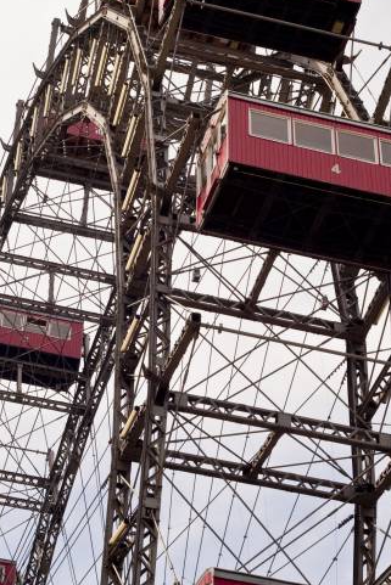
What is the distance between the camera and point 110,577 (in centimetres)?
3868

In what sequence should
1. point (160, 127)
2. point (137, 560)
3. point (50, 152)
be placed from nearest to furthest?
point (137, 560)
point (160, 127)
point (50, 152)

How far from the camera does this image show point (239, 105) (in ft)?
131

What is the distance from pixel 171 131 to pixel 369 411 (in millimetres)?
11881

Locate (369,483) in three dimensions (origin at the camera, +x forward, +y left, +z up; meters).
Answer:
(41.25, -4.26, -4.68)

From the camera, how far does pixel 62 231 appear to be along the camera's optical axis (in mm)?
62470

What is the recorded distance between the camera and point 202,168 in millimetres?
41001

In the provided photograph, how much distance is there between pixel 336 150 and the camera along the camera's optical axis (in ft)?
129

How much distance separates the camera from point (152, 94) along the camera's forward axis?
1733 inches

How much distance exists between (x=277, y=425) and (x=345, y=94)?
9.95 metres

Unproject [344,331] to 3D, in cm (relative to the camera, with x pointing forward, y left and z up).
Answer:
(4303, -379, -99)

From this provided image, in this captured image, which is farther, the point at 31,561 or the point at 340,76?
the point at 31,561

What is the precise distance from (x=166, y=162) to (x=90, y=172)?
19212 millimetres

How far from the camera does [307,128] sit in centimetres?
3976

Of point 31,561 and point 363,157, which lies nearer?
point 363,157

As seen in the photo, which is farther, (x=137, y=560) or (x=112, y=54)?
(x=112, y=54)

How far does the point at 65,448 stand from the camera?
67287mm

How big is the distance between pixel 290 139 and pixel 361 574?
34.6 ft

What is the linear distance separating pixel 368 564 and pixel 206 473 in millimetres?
4546

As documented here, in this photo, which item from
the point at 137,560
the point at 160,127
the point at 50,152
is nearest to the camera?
the point at 137,560

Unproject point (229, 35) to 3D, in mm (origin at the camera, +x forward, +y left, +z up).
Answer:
(45297, -912, 6879)

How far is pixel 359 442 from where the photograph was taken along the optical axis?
39.8 m

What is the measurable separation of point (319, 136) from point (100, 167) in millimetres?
22940
